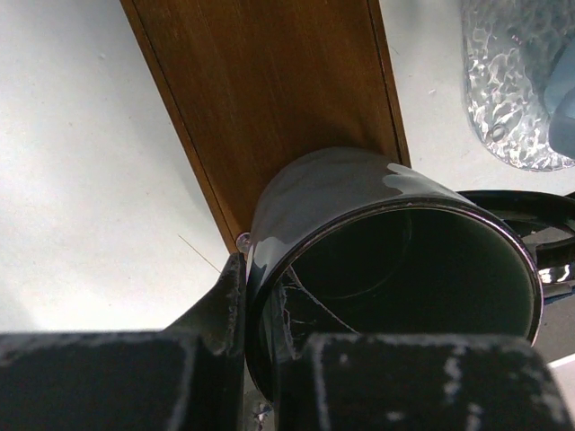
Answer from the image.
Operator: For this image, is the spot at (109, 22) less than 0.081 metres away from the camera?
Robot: Nope.
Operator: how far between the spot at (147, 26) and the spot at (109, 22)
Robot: 0.034 metres.
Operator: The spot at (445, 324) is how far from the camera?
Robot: 0.153 metres.
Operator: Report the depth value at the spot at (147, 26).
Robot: 0.154 metres.
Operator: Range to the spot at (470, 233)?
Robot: 0.142 metres.
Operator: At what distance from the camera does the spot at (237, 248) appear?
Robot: 0.196 metres.
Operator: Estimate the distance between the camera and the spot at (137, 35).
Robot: 0.154 metres.
